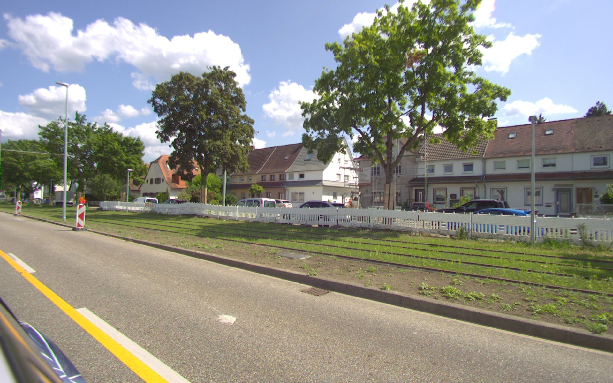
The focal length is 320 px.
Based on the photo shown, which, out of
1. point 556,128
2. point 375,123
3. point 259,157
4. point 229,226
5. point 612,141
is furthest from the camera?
point 259,157

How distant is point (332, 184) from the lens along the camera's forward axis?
42.0 metres

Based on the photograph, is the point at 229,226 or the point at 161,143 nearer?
the point at 229,226

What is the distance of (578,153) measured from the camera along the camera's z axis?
24.9 metres

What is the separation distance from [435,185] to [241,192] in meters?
30.2

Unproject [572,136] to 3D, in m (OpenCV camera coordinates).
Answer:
(22.59, -4.37, 26.61)

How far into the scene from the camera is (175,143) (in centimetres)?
2862

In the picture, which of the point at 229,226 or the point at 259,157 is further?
the point at 259,157

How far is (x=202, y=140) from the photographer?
85.9 feet

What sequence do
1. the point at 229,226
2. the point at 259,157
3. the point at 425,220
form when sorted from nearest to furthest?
the point at 425,220 → the point at 229,226 → the point at 259,157

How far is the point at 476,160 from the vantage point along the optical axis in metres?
29.4

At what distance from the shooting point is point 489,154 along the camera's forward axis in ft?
95.3

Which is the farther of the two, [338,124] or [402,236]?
[338,124]

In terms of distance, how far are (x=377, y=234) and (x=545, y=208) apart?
66.0ft

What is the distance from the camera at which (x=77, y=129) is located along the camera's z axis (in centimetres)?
4749

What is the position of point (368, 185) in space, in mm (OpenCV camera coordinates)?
(7421, -570, 35257)

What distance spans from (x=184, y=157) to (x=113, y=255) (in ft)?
69.8

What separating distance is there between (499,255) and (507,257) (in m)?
0.40

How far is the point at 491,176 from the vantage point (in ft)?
93.9

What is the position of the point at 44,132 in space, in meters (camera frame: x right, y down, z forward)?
(-37.16, -8.14, 46.01)

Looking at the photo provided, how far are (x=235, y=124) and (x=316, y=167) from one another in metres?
17.1

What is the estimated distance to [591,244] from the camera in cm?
1054

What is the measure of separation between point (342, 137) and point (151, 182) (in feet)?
176
